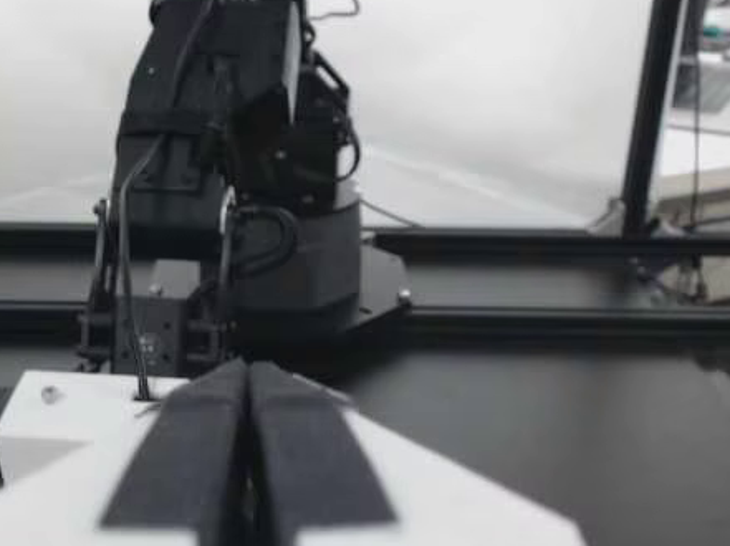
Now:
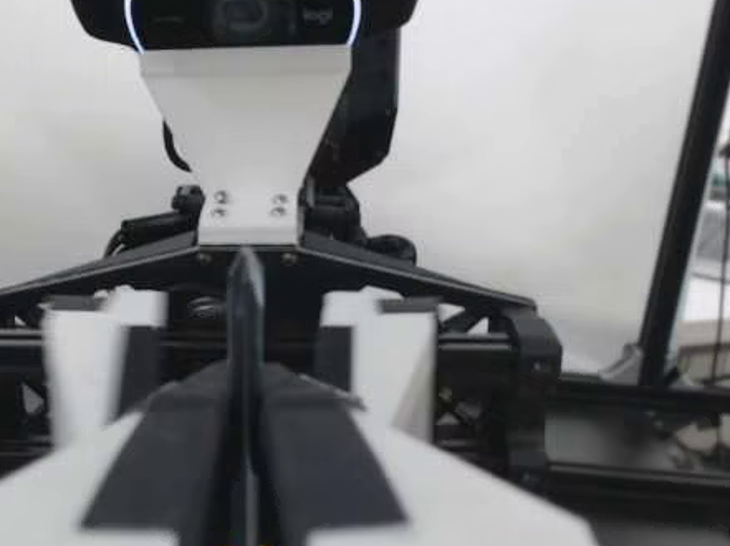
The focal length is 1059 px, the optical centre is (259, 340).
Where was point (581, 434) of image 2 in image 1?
[571, 282]
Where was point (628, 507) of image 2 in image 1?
[607, 342]
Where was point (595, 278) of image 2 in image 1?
[580, 140]
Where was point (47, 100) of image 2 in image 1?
[63, 12]
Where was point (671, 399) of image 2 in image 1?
[652, 246]
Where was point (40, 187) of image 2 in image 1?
[64, 95]
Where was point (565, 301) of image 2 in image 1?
[553, 162]
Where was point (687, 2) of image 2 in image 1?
out of view
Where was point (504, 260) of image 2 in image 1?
[496, 130]
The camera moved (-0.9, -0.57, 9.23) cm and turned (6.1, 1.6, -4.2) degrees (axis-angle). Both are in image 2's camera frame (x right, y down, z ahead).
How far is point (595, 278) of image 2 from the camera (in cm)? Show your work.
Same point in image 1: (580, 140)
Lens distortion: small
Without the rotation = (580, 140) rotated by (-6.1, -1.6, 4.2) degrees = (553, 278)
Disparity in x = 553 - 595 = -42 px
Pixels from centre = 553 - 259 = 294 px
Depth = (focal length * move right - pixels from centre * move ahead) / disparity = (1059 * (-0.9) - 294 * 9.23) / (-42) = (-953.1 - 2713.62) / (-42) = -3666.72 / (-42) = 87.3 cm
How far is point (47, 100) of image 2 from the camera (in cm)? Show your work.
Same point in image 1: (63, 12)
Lens distortion: small
Without the rotation = (63, 12) rotated by (-6.1, -1.6, 4.2) degrees = (58, 117)
Disparity in y = 117 - 100 = 17 px
Pixels from centre = 117 - 340 = -223 px
Depth = (focal length * move down - pixels from centre * move ahead) / disparity = (1059 * (-0.57) - (-223) * 9.23) / 17 = (-603.63 - (-2058.29)) / 17 = 1454.66 / 17 = 85.6 cm
